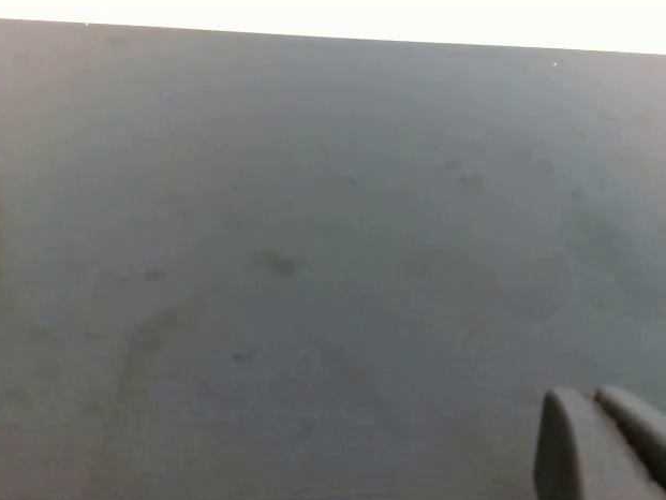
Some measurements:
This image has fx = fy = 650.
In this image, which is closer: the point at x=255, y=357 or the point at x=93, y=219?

The point at x=255, y=357

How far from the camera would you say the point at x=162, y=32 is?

0.518 m

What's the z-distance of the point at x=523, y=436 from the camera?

0.277 m

